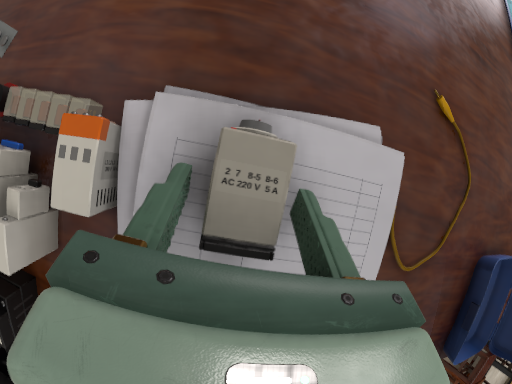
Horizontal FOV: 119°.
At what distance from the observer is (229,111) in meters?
0.167

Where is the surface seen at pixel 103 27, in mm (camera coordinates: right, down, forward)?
(-160, -172, 184)

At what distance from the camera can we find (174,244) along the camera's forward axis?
17.0 centimetres

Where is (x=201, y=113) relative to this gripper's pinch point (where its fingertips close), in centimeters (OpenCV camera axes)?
(-3.0, -5.4, 1.2)

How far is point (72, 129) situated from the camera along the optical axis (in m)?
0.130

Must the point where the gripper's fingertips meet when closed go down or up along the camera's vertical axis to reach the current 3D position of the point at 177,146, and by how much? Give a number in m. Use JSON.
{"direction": "up", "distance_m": 0.030}

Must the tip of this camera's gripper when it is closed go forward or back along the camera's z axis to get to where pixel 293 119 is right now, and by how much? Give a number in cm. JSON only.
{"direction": "forward", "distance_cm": 2.2}

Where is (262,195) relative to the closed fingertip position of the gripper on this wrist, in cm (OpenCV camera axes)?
(1.1, 0.3, -2.8)

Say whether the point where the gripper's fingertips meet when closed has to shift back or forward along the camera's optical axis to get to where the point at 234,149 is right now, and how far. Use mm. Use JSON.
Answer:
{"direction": "back", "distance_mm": 32}

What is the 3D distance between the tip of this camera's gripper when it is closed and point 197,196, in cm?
3.7

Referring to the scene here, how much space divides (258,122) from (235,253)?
0.247 feet

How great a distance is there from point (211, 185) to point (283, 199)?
0.037m

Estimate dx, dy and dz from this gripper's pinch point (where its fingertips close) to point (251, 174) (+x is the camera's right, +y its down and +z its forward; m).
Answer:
(0.005, -0.008, -0.030)

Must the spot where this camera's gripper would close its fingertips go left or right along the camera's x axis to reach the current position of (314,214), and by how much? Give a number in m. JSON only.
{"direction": "right", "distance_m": 0.039}

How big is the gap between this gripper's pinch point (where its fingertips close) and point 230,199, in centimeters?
3.0

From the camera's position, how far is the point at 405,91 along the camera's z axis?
9.37 inches

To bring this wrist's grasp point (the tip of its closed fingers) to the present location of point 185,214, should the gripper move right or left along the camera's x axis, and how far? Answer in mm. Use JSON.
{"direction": "left", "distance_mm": 42}

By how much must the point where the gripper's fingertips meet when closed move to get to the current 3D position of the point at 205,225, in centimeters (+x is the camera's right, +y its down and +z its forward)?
(-1.8, 1.8, -3.0)

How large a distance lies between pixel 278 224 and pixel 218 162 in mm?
44

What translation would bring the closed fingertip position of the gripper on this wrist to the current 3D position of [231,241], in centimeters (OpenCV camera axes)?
(-0.5, 2.7, -2.7)
